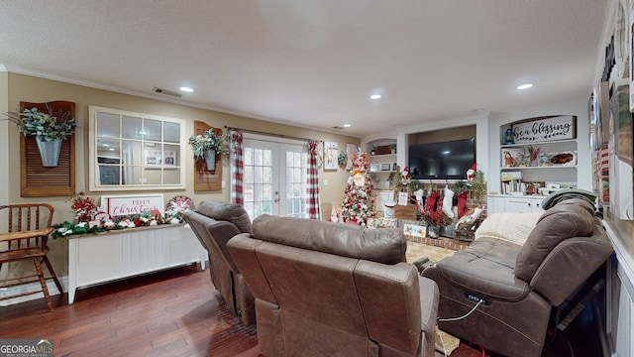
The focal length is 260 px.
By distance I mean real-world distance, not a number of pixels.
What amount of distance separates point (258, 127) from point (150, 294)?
2943mm

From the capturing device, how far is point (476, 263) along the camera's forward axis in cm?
190

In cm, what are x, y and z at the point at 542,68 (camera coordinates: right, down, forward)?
(236, -115, 268)

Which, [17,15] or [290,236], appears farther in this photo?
[17,15]

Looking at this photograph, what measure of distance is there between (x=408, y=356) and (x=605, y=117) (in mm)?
1984

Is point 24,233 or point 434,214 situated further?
point 434,214

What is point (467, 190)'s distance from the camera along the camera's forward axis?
180 inches

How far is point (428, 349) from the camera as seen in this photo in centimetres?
118

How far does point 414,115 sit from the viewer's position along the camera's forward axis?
15.1ft

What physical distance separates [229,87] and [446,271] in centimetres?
301

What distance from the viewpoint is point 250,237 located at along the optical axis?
1.54 meters

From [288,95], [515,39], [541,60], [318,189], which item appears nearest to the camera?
[515,39]

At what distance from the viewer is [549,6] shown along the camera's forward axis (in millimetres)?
1708

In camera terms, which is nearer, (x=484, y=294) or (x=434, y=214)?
(x=484, y=294)

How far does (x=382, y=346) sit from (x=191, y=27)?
241cm

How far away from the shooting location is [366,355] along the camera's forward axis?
122 cm

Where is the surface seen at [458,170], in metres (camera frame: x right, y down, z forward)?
(2.65, -0.16, 4.79)

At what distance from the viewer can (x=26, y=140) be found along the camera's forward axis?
2672 millimetres

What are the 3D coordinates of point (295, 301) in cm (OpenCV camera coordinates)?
(-11, 66, 138)

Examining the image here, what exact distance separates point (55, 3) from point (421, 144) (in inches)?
218

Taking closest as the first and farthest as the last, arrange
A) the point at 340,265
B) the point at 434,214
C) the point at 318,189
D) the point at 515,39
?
1. the point at 340,265
2. the point at 515,39
3. the point at 434,214
4. the point at 318,189

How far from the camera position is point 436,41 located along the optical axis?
212cm

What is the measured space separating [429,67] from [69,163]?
4075 mm
